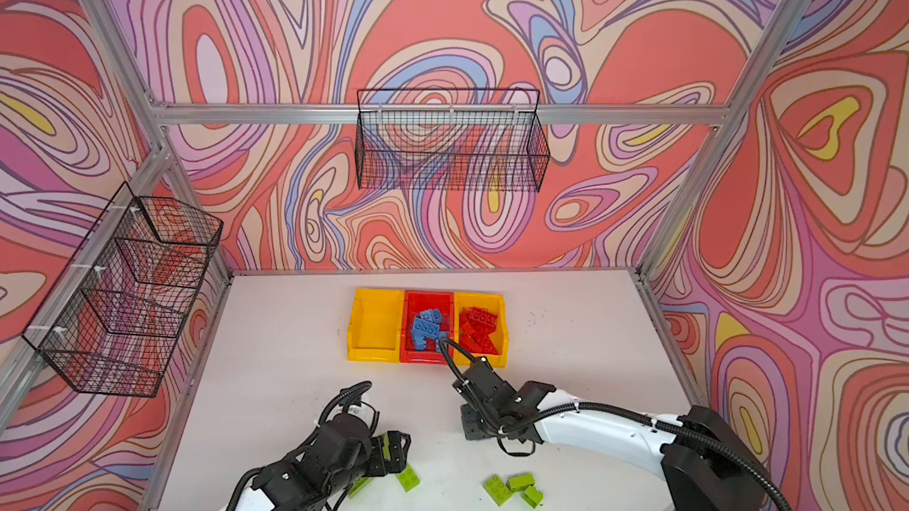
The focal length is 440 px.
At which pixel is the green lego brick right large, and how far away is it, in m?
(495, 487), 0.844 m
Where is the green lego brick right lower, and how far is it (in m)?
(532, 495), 0.822 m
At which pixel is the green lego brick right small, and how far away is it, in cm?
(515, 482), 84.7 cm
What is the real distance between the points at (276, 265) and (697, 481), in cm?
111.8
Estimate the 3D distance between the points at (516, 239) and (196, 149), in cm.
82.7
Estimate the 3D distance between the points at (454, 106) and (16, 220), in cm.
77.8
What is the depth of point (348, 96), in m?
0.93
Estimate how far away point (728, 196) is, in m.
0.99
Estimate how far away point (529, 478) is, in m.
0.85
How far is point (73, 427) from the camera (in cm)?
72.5
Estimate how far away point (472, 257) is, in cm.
127.0
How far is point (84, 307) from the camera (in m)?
0.70
